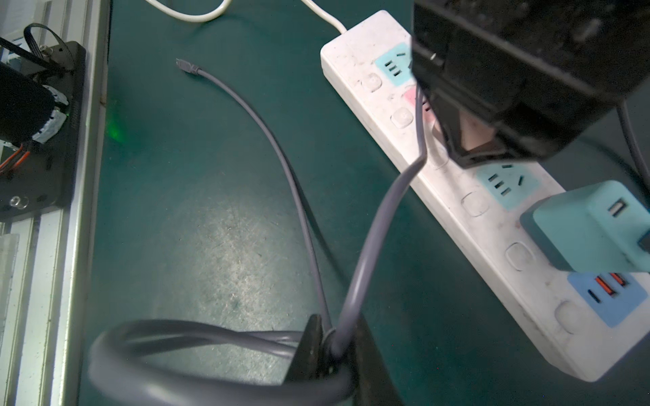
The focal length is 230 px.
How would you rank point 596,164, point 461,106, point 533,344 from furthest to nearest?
1. point 596,164
2. point 533,344
3. point 461,106

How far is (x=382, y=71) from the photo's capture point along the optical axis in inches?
8.09

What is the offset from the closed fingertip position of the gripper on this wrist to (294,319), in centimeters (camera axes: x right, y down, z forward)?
(-3.2, 4.0, 8.7)

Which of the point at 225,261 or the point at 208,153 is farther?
the point at 208,153

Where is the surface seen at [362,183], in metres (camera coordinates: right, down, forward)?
(0.027, -0.013, 0.211)

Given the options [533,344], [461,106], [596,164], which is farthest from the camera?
[596,164]

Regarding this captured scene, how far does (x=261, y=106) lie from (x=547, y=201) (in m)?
0.252

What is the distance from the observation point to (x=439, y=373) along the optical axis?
16.5 cm

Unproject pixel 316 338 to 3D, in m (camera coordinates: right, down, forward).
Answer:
(-0.006, 0.045, 0.078)

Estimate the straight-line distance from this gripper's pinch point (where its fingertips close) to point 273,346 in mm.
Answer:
88

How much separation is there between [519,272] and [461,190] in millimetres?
63

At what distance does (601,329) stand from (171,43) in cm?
46.7

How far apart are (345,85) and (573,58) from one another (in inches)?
6.35

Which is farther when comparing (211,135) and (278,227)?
(211,135)

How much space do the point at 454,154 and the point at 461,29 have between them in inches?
3.78

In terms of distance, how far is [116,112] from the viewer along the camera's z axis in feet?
0.843

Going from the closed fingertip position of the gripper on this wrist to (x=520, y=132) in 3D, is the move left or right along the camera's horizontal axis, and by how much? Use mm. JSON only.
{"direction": "right", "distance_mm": 76}

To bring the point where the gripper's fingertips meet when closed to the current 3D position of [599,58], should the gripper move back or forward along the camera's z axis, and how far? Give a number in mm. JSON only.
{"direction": "back", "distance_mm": 28}

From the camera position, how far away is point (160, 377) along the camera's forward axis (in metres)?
0.048

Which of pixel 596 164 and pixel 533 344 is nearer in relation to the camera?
pixel 533 344

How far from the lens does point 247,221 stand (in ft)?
0.684

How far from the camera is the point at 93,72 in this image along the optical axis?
0.883 ft

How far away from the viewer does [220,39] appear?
0.905 feet

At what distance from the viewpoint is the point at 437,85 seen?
10.9 cm

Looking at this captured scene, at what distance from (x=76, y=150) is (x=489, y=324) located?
0.416 meters

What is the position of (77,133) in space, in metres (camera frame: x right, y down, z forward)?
(-0.273, -0.064, 0.242)

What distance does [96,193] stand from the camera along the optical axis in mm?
230
